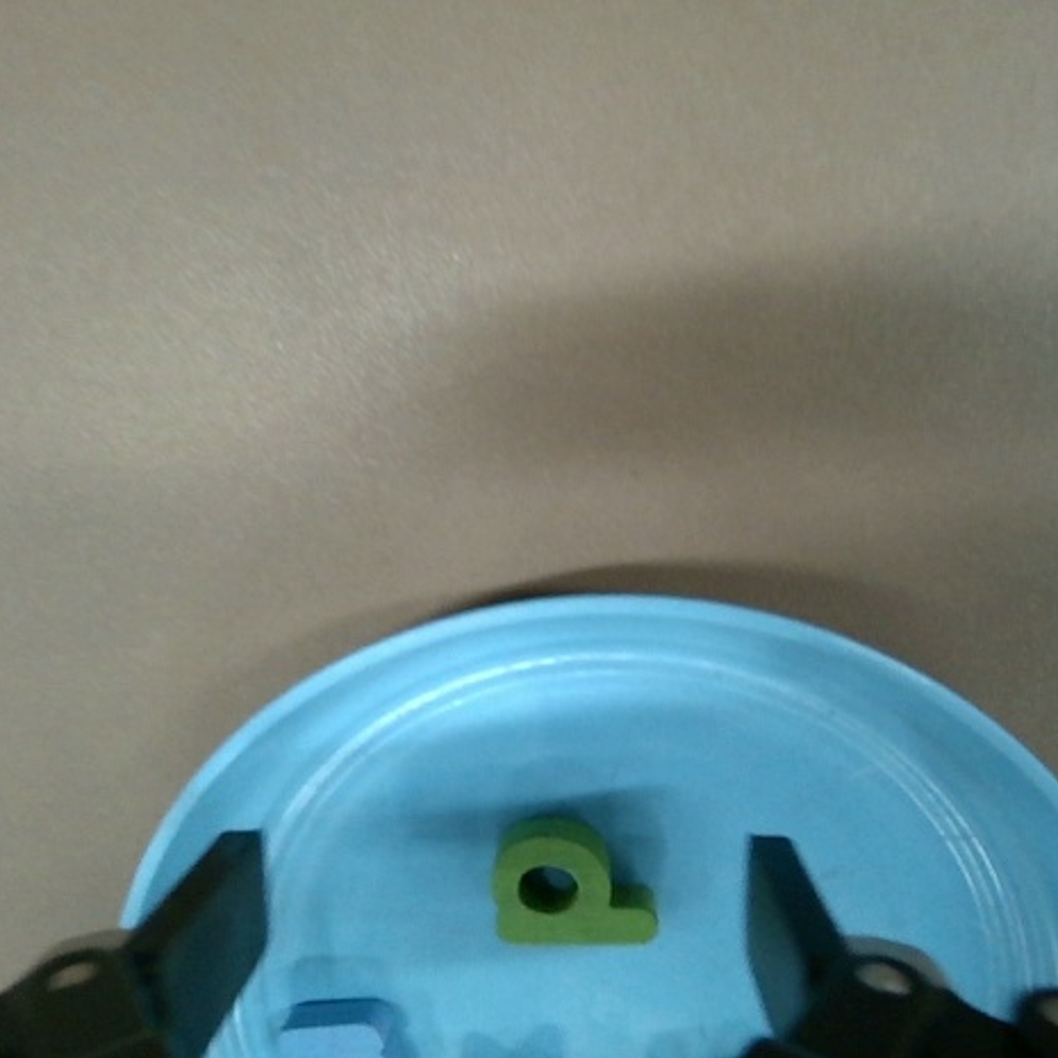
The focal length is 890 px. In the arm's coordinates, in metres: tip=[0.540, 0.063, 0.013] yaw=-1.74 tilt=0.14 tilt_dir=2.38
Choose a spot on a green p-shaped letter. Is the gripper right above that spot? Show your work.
Green p-shaped letter: at (565, 886)
Where the gripper would land: (510, 865)
Gap right in the picture ≈ 0.011 m
Gap up in the picture ≈ -0.008 m
Picture right, in the arm's axes = (cos(yaw), sin(yaw)) = (cos(-1.74), sin(-1.74)) = (-0.168, -0.986)
Picture up, in the arm's axes = (-sin(yaw), cos(yaw)) = (0.986, -0.168)
Move = gap right × picture right + gap up × picture up = 0.011 × (-0.168, -0.986) + (-0.008) × (0.986, -0.168) = (-0.010, -0.010) m
Target = tip + move = (0.540, 0.063) + (-0.010, -0.010) = (0.530, 0.053) m
Distance to move = √((-0.010)² + (-0.010)²) = 0.014 m
Lined up (within 0.02 m)? 0.014 < 0.02, so yes
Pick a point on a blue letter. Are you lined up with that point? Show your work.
Blue letter: at (344, 1054)
Where the gripper would land: (510, 865)
Gap right in the picture ≈ -0.037 m
Gap up in the picture ≈ -0.048 m
Picture right, in the arm's axes = (cos(yaw), sin(yaw)) = (cos(-1.74), sin(-1.74)) = (-0.168, -0.986)
Picture up, in the arm's axes = (-sin(yaw), cos(yaw)) = (0.986, -0.168)
Move = gap right × picture right + gap up × picture up = -0.037 × (-0.168, -0.986) + (-0.048) × (0.986, -0.168) = (-0.041, 0.045) m
Target = tip + move = (0.540, 0.063) + (-0.041, 0.045) = (0.499, 0.108) m
Distance to move = √((-0.041)² + 0.045²) = 0.061 m
Lined up (within 0.02 m)? 0.061 ≥ 0.02, so no
